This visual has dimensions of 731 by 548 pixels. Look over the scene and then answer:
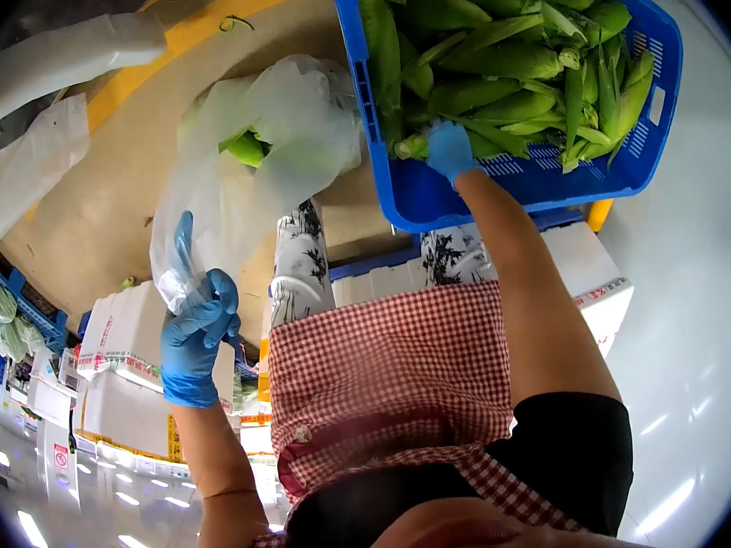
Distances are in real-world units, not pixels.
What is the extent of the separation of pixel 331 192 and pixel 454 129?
48.4 cm

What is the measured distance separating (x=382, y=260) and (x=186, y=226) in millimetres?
727

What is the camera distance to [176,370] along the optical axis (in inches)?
8.21

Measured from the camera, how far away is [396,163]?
529 millimetres

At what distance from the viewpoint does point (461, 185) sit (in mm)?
394

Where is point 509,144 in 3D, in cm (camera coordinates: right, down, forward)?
(29.2, -26.2, 47.3)

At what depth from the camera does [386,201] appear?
40.1 centimetres

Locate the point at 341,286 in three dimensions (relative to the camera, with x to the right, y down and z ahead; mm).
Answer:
(-75, 39, 876)

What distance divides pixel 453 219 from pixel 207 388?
433mm

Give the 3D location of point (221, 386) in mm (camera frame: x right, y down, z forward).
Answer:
(-647, 508, 1071)

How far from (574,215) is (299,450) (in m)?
1.104

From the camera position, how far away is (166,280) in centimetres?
20.0

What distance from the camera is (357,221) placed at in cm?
94.5

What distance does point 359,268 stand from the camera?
2.951 feet

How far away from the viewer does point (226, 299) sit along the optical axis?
0.221 m

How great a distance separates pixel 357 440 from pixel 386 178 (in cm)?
39.7

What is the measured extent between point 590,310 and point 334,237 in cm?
84.7

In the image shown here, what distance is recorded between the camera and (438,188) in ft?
1.663
